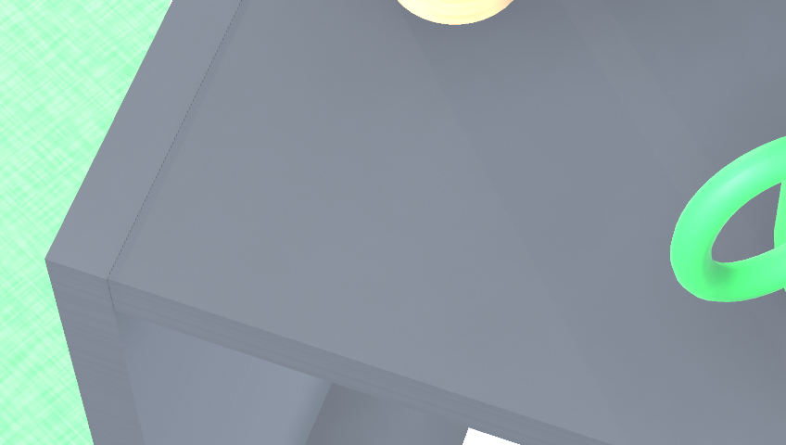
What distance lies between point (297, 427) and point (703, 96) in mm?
300

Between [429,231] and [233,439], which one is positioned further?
[233,439]

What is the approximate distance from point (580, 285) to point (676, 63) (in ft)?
0.24

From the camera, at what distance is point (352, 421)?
111.1 centimetres

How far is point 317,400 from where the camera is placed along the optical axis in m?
1.10

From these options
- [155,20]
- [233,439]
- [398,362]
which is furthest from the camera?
[155,20]

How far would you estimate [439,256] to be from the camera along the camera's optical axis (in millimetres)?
810

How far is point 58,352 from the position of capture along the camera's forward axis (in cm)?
114.8

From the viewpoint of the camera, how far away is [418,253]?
2.659 ft

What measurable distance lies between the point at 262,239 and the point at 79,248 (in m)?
0.05

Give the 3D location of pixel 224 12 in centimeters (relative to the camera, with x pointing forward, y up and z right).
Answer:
(84.9, 5.8, -4.6)

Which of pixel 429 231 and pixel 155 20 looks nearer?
pixel 429 231

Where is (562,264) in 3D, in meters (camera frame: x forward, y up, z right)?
(0.807, -0.011, 0.044)

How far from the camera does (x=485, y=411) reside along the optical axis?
31.20 inches

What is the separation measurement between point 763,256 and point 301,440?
0.35 m

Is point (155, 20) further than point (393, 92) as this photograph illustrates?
Yes

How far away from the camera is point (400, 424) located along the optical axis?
3.641ft

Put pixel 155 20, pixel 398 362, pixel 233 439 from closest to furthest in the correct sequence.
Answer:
1. pixel 398 362
2. pixel 233 439
3. pixel 155 20

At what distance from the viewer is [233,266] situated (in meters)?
0.81

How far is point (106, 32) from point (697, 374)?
48.1cm

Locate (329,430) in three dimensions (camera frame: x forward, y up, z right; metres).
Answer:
(1.109, -0.075, -0.023)

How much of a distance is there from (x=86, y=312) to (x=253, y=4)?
9.7 centimetres

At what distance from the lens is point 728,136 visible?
825mm
